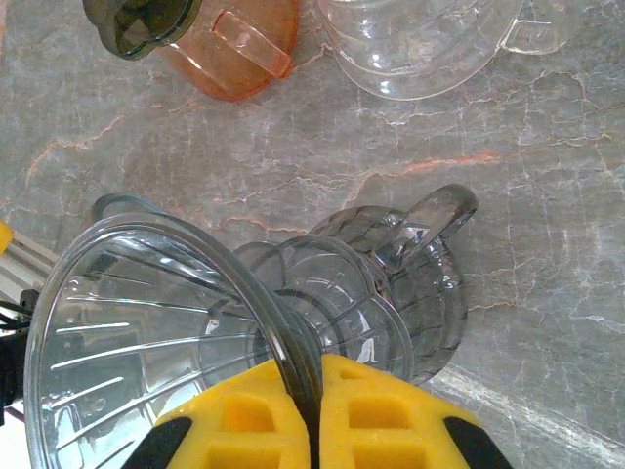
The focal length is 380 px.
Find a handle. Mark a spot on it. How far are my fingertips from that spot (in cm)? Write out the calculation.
Where the fingertips would meet: at (317, 375), depth ~ 9.3 cm
Handle: at (241, 36), depth ~ 20.3 cm
Ahead = object depth - fingertip depth = 20.3 - 9.3 = 11.0 cm
Right of the fingertips ~ -4.0 cm
Down from the fingertips ~ -13.9 cm
Distance = sqrt(ahead**2 + right**2 + down**2) = sqrt(11.0**2 + (-4.0)**2 + (-13.9)**2) = 18.2 cm
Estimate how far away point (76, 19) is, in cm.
38.8
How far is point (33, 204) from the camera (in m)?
0.432
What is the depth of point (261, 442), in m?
0.057
